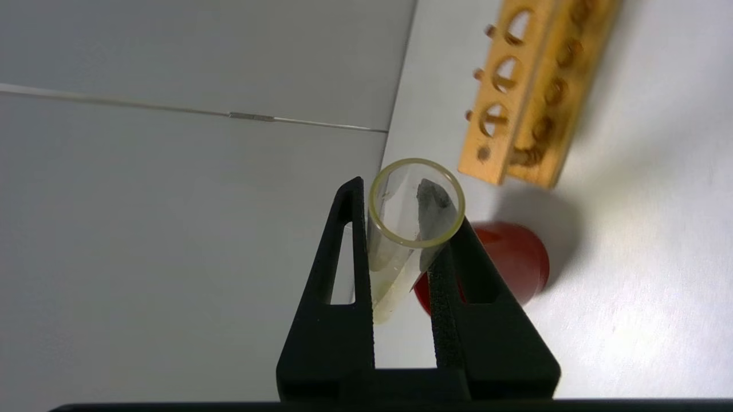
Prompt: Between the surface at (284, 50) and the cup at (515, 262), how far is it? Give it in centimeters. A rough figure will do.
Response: 29 cm

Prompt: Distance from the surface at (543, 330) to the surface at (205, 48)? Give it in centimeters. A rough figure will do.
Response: 38 cm

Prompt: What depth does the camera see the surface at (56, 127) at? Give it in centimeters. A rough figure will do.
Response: 29 cm

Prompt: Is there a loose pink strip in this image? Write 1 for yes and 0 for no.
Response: 0

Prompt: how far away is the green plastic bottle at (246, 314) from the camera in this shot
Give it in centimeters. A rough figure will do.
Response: I don't see any green plastic bottle in this image.

